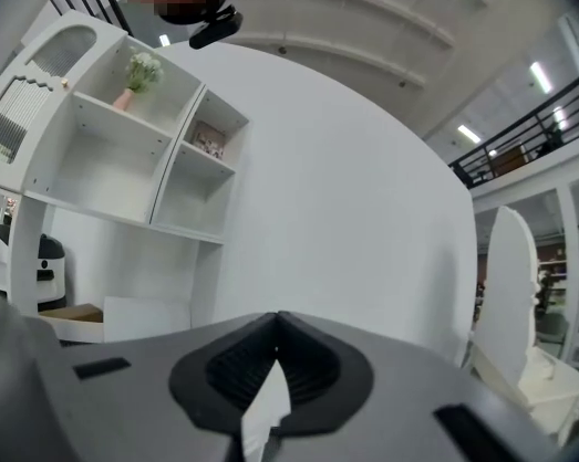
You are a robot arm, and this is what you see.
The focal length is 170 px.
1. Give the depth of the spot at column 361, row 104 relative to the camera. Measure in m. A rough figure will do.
around 1.18 m
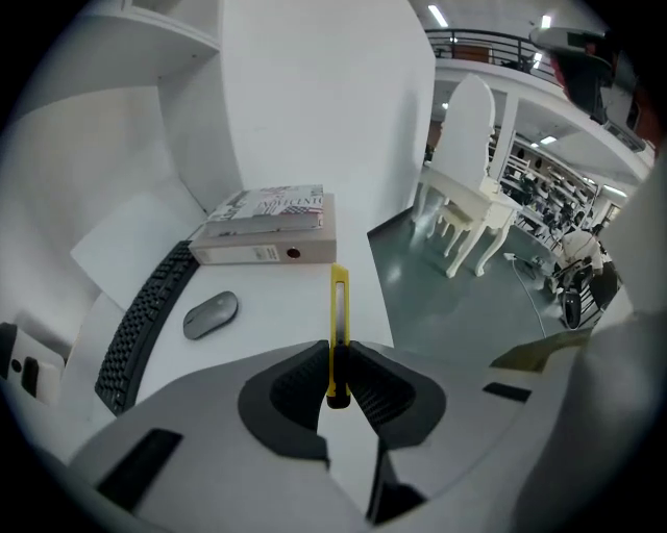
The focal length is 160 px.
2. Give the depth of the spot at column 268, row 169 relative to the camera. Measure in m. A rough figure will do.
around 0.51 m
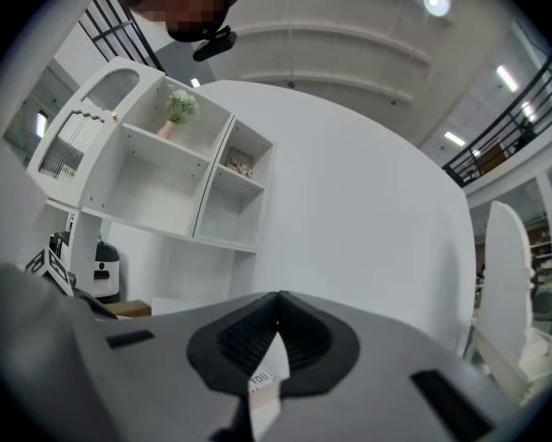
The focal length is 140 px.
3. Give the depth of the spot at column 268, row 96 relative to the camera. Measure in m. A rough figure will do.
around 1.25 m
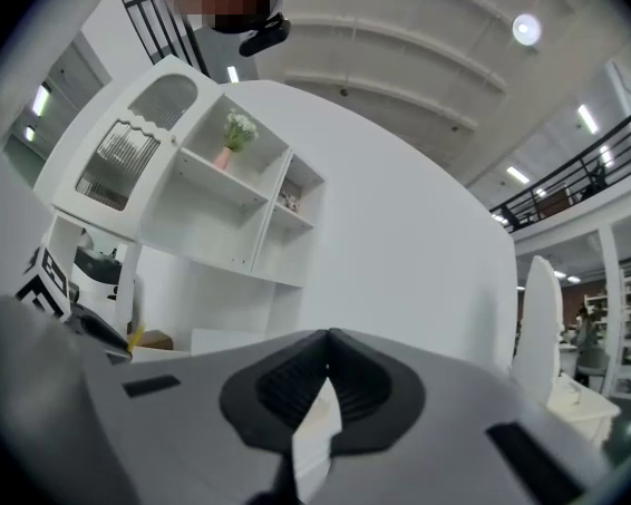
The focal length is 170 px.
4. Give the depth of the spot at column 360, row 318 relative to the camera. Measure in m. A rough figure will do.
around 0.94 m
